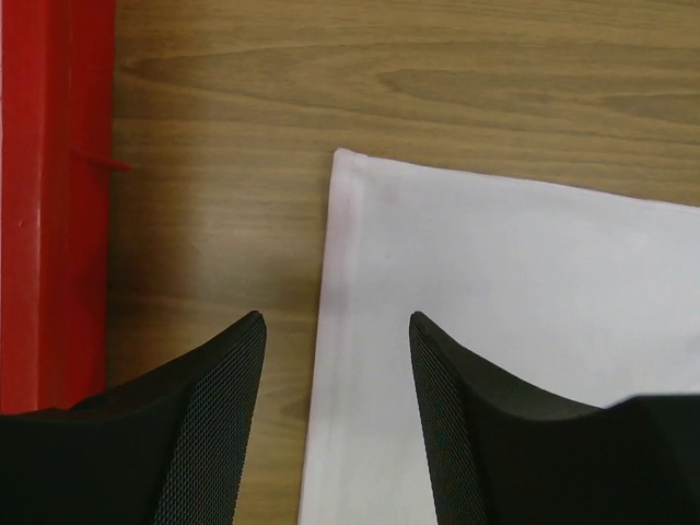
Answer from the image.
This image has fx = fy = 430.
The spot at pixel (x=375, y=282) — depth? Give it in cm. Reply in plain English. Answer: Around 21.8 centimetres.
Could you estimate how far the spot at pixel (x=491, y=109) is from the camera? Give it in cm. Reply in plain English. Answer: About 21.4 centimetres.
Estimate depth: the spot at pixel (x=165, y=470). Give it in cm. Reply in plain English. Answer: 7.2 centimetres or so.
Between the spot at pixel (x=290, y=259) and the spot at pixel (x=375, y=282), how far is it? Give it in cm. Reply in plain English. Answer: My estimate is 4.4 centimetres.
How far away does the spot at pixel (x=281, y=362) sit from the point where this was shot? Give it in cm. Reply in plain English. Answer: I'd say 21.9 centimetres.
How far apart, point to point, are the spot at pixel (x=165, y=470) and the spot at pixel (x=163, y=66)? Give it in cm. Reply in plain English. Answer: I'd say 19.5 centimetres.
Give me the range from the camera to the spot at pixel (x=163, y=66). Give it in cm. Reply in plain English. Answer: The depth is 20.4 centimetres.
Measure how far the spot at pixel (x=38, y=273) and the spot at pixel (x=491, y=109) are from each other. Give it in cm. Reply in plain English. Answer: It's about 20.4 centimetres.
